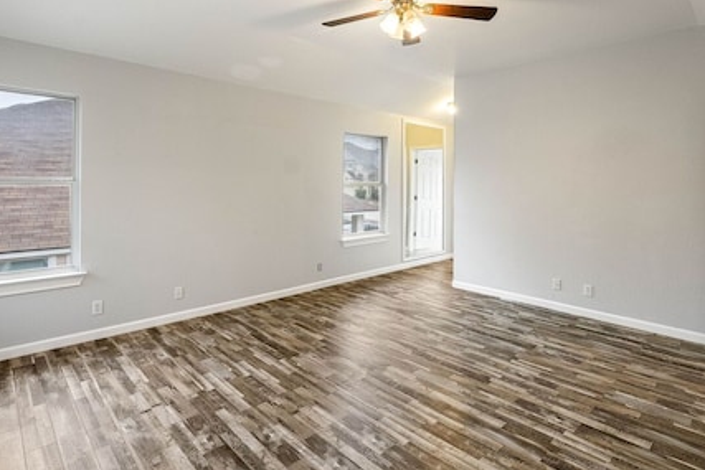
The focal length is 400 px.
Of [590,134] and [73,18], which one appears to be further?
[590,134]

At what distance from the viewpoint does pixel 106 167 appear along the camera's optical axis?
144 inches

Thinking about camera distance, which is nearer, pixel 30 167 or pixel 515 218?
pixel 30 167

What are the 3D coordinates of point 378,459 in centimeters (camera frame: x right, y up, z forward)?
(14, -111, 216)

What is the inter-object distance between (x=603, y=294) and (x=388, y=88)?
3.44m

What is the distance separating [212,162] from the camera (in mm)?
4312

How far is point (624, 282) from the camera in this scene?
3.91 metres

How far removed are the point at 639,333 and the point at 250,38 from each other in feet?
14.8

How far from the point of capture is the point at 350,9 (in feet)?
9.90

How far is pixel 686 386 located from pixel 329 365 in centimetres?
249

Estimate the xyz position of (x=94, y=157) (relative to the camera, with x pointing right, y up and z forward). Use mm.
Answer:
(-2280, 711, 3586)

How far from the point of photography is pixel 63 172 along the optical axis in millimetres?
3546

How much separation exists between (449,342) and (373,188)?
3141mm

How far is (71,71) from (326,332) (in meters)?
3.20

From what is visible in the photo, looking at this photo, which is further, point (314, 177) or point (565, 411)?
point (314, 177)

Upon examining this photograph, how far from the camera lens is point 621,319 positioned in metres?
3.97

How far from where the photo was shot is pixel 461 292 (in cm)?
515

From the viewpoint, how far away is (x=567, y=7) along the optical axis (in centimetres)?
288

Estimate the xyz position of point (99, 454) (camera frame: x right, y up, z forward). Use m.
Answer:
(-1.28, -1.10, 2.24)

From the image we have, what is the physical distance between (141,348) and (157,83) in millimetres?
2445

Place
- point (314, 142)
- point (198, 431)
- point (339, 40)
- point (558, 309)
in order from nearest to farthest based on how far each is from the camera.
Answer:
1. point (198, 431)
2. point (339, 40)
3. point (558, 309)
4. point (314, 142)

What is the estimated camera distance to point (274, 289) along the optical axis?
5046mm

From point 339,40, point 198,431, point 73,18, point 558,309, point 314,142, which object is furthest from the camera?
point 314,142
